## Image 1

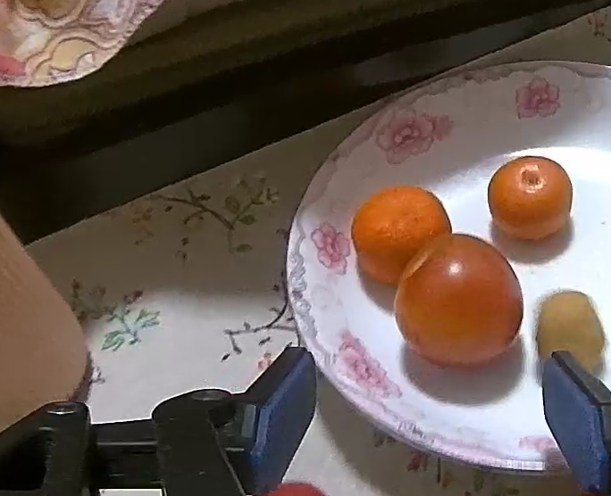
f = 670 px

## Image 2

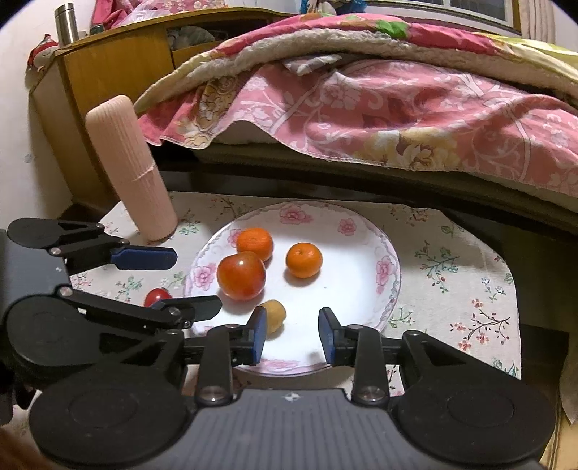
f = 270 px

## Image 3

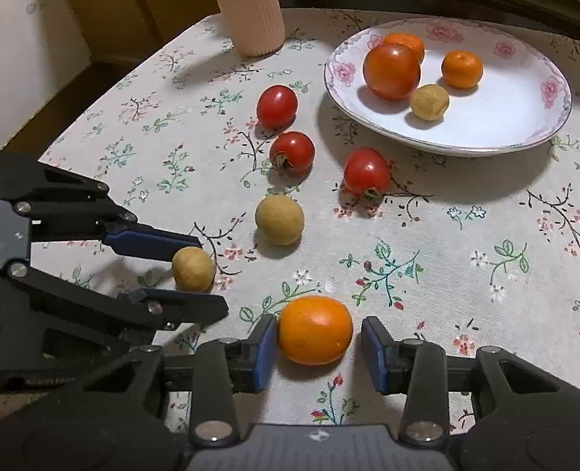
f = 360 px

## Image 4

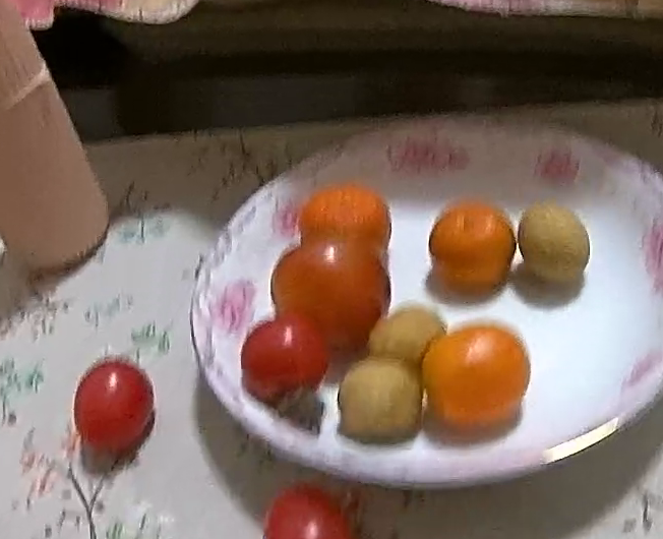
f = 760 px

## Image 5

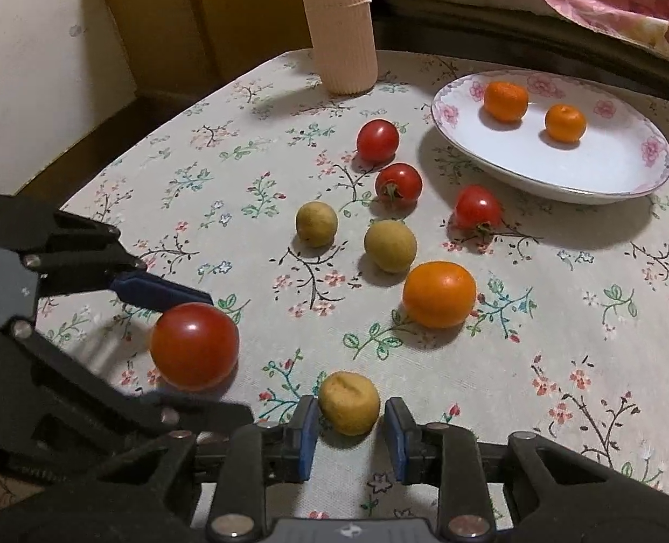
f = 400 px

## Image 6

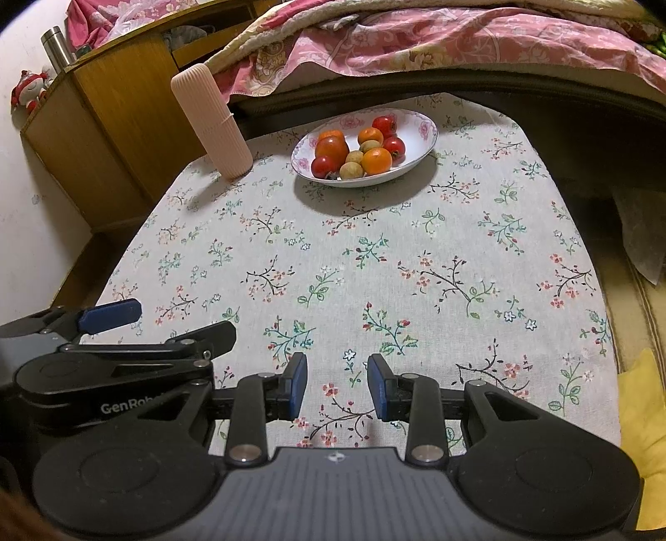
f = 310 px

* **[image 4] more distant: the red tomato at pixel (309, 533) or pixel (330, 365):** pixel (330, 365)
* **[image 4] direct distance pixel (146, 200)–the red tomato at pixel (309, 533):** 23.7 cm
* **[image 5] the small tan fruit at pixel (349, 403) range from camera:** 13.4 cm
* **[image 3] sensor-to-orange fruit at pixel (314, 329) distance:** 13.1 cm
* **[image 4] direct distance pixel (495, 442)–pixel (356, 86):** 18.5 cm
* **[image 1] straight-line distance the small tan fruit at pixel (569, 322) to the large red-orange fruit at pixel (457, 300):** 3.6 cm
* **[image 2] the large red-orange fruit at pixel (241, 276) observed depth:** 21.2 cm
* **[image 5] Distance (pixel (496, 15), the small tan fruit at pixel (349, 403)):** 37.7 cm
